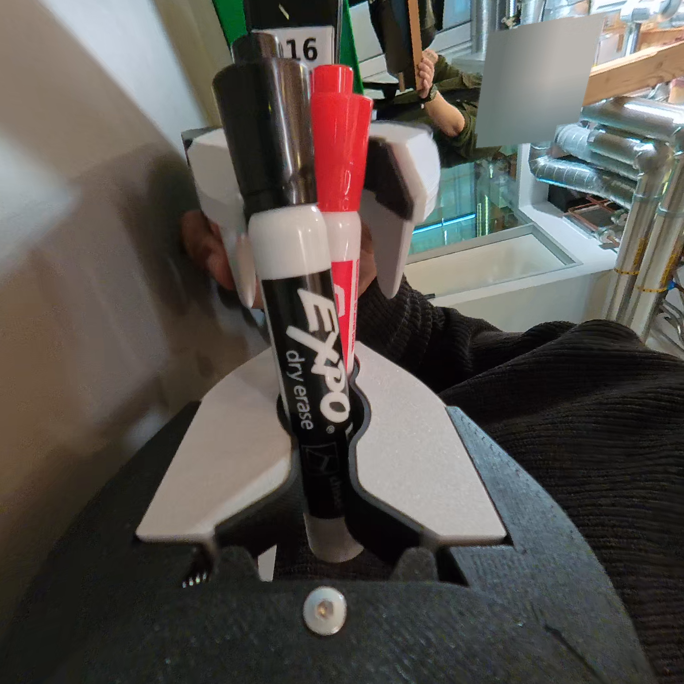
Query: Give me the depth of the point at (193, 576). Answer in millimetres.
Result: I'd say 56 millimetres.
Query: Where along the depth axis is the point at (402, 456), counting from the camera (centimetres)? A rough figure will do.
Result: I'd estimate 8 centimetres.
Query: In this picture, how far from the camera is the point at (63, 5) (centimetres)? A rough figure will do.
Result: Estimated at 13 centimetres.
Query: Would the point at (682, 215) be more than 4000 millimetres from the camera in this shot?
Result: No.
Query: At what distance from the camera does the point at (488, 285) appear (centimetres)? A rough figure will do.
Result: 319 centimetres or so.
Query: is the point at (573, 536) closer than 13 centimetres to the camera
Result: Yes.
